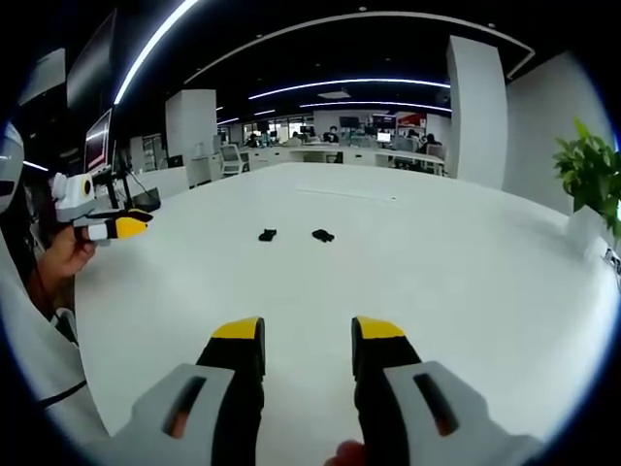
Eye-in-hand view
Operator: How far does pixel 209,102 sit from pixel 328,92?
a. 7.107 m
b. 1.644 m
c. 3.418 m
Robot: c
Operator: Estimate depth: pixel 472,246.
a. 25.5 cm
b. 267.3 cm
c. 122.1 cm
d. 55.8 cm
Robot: a
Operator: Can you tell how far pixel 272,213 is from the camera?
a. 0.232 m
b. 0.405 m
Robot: b
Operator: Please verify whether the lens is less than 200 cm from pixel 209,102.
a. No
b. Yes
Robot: a
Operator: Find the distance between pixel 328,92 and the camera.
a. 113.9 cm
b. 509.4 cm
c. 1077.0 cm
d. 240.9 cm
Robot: b
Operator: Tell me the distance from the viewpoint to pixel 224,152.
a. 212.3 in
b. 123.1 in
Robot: b
